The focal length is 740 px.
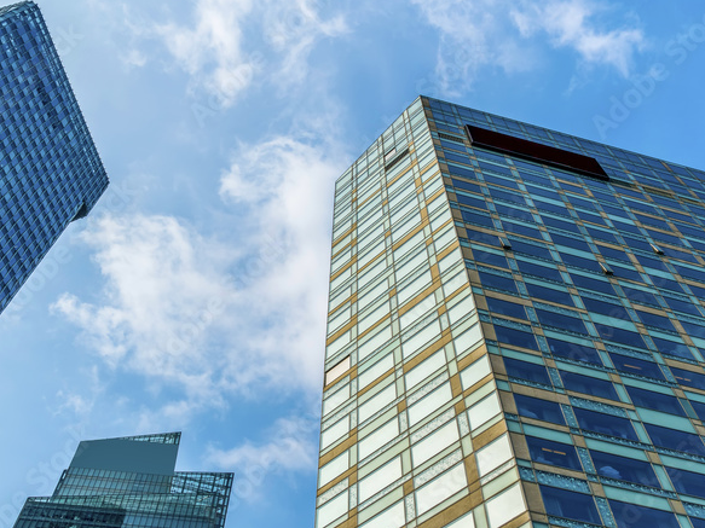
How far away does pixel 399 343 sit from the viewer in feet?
112

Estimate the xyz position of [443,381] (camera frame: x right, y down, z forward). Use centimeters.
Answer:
(365, 473, 2967)

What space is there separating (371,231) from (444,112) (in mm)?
17355

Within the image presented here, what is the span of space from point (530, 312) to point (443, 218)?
30.6ft

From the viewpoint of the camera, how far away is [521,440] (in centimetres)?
2487

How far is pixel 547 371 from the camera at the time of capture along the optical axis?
29109mm

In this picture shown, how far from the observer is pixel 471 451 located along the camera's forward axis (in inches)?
1009

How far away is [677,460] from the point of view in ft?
87.7

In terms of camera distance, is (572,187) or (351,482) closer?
(351,482)

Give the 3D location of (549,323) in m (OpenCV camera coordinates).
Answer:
(8.60, 2.60, 32.42)

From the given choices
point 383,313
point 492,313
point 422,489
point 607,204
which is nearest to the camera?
point 422,489

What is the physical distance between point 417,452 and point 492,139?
33.7 metres

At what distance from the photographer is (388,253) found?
4244 centimetres

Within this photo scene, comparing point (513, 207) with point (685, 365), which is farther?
point (513, 207)

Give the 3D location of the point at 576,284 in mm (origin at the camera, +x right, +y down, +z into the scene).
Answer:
(10974, 1031, 36604)

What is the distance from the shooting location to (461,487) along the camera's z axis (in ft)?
81.0

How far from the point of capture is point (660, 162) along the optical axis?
62.4 metres

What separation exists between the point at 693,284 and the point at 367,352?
60.7ft

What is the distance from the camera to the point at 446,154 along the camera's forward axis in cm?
4964

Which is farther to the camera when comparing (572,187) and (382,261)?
(572,187)

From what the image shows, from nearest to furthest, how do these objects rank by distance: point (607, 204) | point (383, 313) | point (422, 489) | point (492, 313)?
point (422, 489)
point (492, 313)
point (383, 313)
point (607, 204)

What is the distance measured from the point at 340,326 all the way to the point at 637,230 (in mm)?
19680

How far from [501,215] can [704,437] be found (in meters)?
17.1
